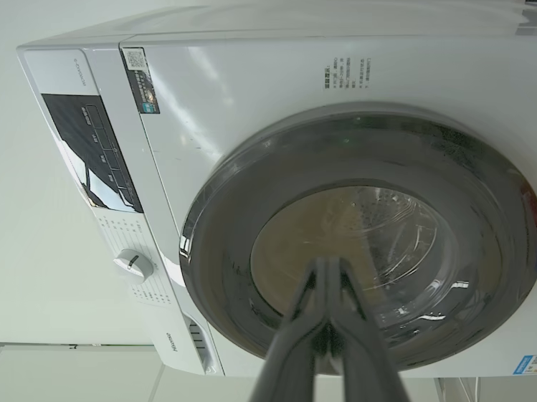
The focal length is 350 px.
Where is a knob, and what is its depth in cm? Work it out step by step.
Position in the image: (136, 268)
Opposite edges: (120, 252), (145, 278)
Size in pixels = sqrt((145 - 120)^2 + (278 - 252)^2) = 36 px
True size: about 5.1 cm
Distance = focal length * true size / size in pixels = 350 * 5.1 / 36 = 49.6 cm
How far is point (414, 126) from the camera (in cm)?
34.4
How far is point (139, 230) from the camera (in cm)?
49.9
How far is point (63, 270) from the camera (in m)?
1.323
